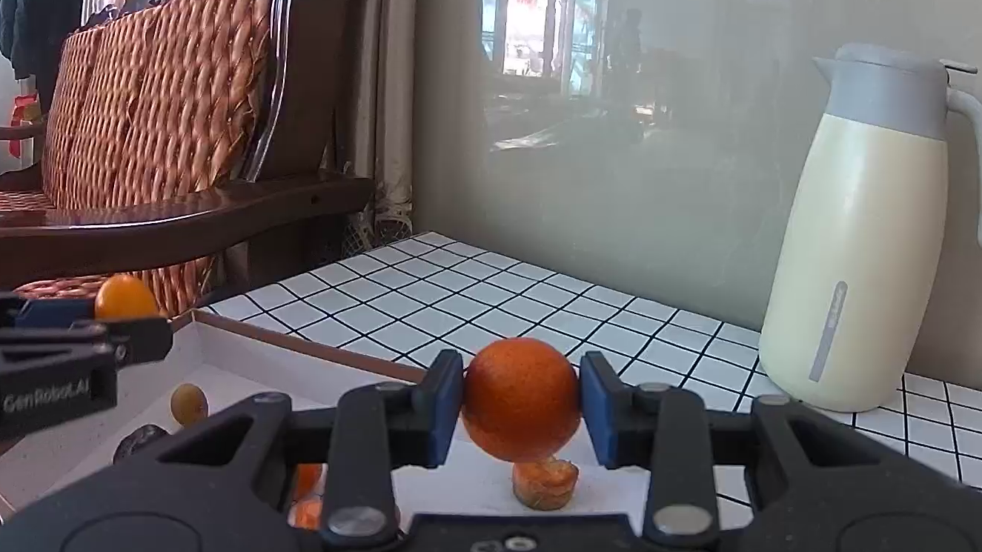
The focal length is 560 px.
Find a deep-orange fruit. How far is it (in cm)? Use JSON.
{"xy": [520, 407], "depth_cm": 12.3}
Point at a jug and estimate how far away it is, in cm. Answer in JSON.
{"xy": [862, 242], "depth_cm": 33.3}
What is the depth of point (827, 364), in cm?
35.5
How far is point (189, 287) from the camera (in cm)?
63.8
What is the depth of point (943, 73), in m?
0.297
